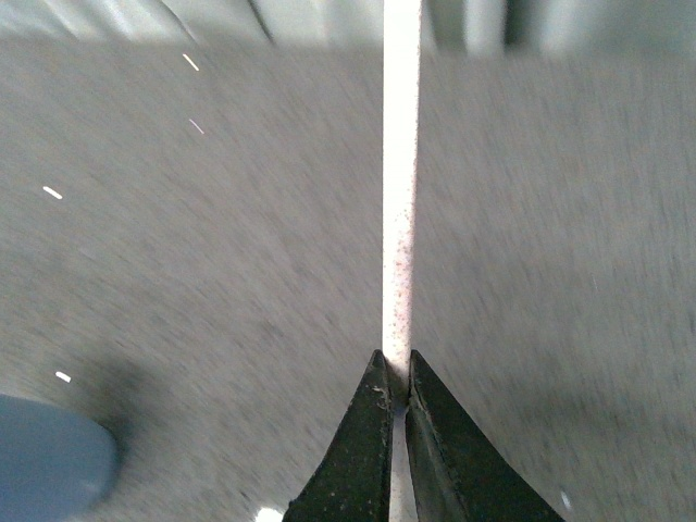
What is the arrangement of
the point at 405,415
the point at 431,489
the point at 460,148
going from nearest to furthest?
the point at 431,489, the point at 405,415, the point at 460,148

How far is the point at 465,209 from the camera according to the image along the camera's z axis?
36.9 centimetres

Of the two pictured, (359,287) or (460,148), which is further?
(460,148)

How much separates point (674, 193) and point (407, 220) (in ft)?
1.155

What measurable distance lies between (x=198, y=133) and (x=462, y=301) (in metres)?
0.340

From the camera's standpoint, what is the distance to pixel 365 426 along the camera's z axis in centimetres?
7.4

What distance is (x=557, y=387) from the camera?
0.917ft

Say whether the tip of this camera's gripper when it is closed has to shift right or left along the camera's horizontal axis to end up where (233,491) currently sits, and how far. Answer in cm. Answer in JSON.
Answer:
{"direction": "left", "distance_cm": 8.5}

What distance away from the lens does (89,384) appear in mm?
354

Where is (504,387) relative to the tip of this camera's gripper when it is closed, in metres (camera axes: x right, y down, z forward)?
(0.095, 0.058, 0.186)

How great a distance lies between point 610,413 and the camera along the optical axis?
265 mm

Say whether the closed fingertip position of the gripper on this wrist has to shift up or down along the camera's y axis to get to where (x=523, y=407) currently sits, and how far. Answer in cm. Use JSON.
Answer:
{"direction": "down", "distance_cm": 6.8}

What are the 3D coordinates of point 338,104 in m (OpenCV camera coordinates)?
(-0.010, -0.160, 0.429)

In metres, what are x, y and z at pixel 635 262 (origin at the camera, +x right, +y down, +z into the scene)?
(0.211, -0.003, 0.315)

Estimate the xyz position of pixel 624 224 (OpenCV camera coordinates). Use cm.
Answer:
(21.4, -3.2, 33.3)

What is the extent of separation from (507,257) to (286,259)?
184mm

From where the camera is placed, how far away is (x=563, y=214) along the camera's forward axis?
34.8cm

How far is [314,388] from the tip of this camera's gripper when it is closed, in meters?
0.226

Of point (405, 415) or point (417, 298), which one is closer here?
point (405, 415)

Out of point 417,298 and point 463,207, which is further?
point 463,207

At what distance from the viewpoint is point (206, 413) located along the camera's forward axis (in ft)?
1.052

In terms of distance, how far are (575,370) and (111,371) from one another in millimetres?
354

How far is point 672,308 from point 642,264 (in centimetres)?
3.7

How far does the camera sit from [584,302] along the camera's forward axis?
0.307 m

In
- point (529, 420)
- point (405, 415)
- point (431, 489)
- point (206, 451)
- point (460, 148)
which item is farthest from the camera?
point (460, 148)

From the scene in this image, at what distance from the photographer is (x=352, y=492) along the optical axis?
61 millimetres

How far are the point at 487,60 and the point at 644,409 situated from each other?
0.321m
